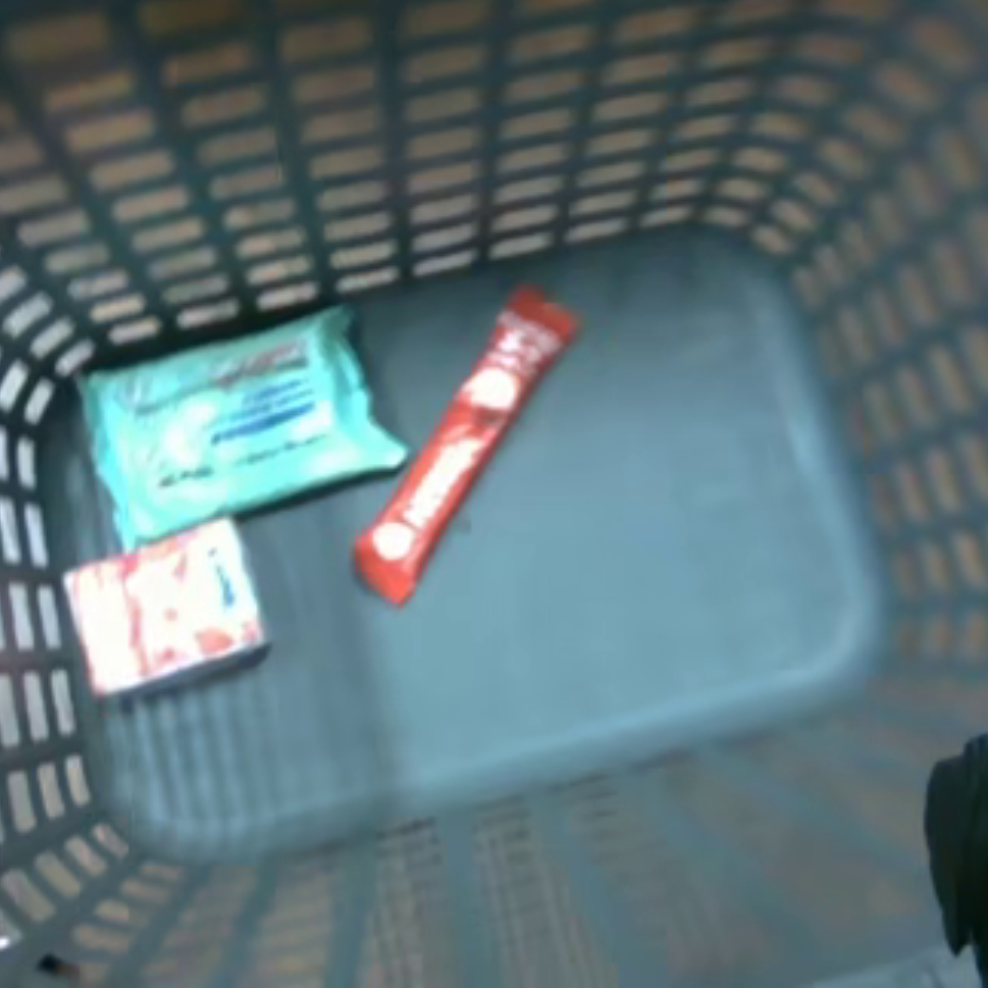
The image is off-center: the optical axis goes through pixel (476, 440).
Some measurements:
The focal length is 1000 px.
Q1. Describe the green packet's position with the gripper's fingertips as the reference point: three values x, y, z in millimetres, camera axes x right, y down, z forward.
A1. -105, -41, 340

